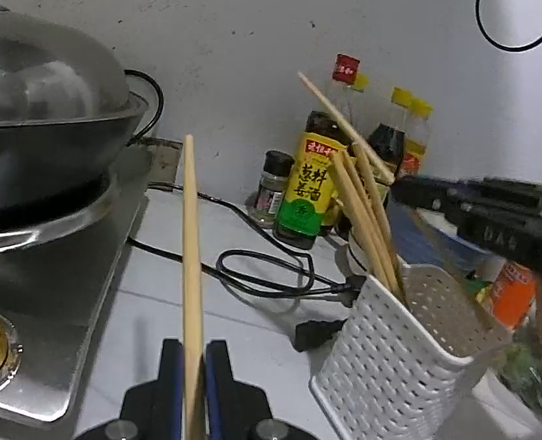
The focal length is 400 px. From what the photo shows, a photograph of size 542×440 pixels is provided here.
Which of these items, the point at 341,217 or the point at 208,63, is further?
the point at 341,217

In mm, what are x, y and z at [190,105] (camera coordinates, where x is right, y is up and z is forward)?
(-115, 173, 571)

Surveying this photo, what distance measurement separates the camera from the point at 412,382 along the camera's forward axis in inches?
9.08

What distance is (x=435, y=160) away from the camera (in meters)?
0.681

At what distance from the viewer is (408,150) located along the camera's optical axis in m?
0.608

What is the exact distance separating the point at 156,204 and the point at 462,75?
1.854 ft

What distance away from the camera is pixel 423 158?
676 mm

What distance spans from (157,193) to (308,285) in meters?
0.275

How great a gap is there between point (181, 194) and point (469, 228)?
19.07 inches

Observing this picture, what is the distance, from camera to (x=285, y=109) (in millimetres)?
602

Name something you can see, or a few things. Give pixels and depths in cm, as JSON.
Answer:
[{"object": "white perforated holder", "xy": [396, 365], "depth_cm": 24.4}, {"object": "pale wooden chopstick", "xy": [192, 261], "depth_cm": 15.2}]

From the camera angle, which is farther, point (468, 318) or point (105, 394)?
point (468, 318)

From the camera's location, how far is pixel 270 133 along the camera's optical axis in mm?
613

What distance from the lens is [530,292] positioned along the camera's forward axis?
360mm

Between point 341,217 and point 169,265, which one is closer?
point 169,265

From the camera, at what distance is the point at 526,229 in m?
0.171

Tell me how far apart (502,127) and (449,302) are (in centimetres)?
53.8

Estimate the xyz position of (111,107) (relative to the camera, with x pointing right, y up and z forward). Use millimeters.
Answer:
(-123, 91, 290)
